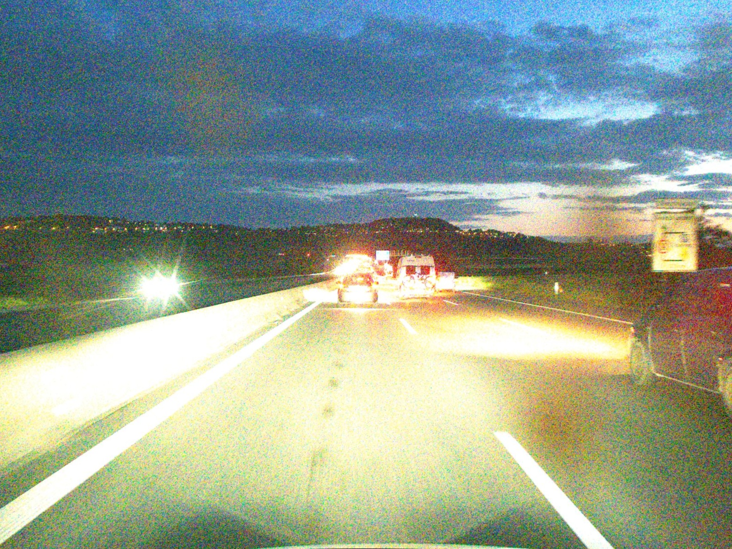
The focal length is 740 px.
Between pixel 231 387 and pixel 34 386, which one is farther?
pixel 231 387

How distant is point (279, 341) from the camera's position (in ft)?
52.5

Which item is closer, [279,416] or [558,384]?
[279,416]

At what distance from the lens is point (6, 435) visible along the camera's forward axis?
19.3 feet

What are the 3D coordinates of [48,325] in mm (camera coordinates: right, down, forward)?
(-6263, 971, 14541)

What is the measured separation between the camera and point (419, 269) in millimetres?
41166

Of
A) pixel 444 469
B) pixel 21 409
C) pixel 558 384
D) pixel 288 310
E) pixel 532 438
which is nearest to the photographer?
pixel 444 469

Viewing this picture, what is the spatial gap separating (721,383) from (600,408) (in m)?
1.36

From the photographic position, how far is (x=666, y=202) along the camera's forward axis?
1380 inches

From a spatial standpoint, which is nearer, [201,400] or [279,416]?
[279,416]

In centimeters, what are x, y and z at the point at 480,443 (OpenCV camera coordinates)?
(103, 145, 665)

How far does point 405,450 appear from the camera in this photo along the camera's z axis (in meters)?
6.35

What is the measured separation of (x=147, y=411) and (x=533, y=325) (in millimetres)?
15960

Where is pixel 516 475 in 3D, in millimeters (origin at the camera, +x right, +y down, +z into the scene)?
(1142, 1458, 5631)

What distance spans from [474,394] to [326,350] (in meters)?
5.46

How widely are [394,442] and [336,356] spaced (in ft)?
22.6

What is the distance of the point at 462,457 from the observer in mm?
6205

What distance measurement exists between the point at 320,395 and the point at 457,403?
5.60ft

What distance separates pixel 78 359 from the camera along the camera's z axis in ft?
25.4

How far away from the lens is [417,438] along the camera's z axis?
22.4 feet

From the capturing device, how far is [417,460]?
6083 mm

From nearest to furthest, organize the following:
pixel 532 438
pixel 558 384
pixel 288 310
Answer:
pixel 532 438 → pixel 558 384 → pixel 288 310

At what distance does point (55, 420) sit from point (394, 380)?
5.06 m
